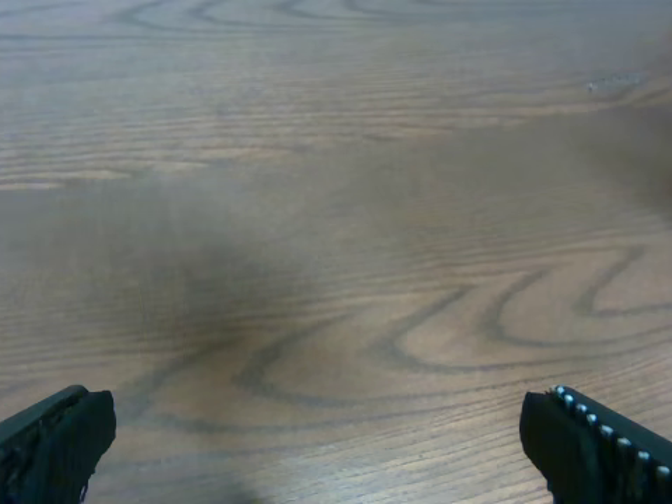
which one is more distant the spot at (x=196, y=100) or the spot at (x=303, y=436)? The spot at (x=196, y=100)
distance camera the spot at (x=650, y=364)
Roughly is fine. Around 400mm
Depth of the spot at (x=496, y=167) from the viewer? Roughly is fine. Around 492mm
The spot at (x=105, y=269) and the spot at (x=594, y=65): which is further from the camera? The spot at (x=594, y=65)
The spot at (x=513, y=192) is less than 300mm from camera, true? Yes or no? No
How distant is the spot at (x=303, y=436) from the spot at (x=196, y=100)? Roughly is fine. Around 362mm
